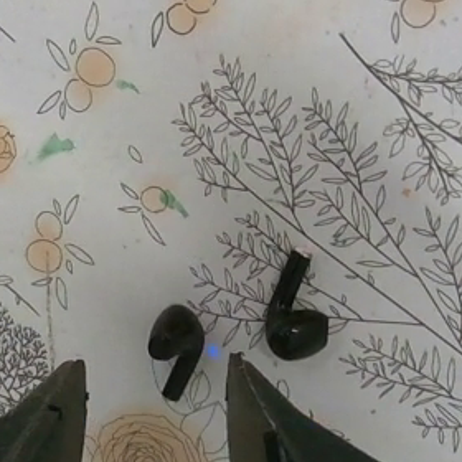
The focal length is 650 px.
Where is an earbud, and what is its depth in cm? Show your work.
Location: (296, 334)
Endpoints: (297, 251), (297, 358)
Apparent size = 358 − 251 = 107 px
Physical size ≈ 3.0 cm
Depth = focal length × physical size ÷ apparent size = 650 × 3.0 ÷ 107 = 18.2 cm
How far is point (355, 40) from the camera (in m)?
0.172
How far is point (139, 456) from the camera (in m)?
0.216
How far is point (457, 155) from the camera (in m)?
0.170
